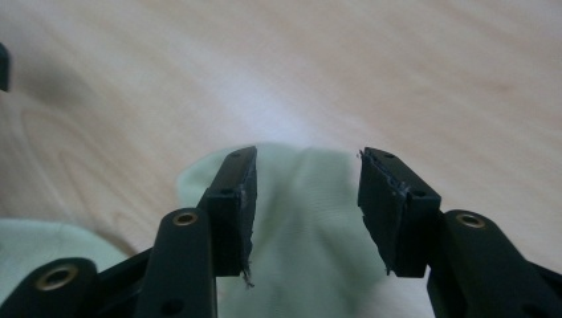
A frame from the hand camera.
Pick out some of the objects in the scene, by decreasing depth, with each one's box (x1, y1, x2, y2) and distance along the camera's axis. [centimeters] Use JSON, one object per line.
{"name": "light green cloth", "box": [178, 144, 386, 318], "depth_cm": 13.6}
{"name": "black plastic part", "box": [197, 147, 257, 277], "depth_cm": 8.9}
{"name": "black plastic part", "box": [358, 147, 441, 277], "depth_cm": 8.9}
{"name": "black plastic part", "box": [0, 258, 97, 318], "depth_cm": 6.2}
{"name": "black plastic part", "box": [134, 208, 216, 318], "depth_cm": 6.2}
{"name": "black plastic part", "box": [440, 211, 562, 318], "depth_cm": 6.1}

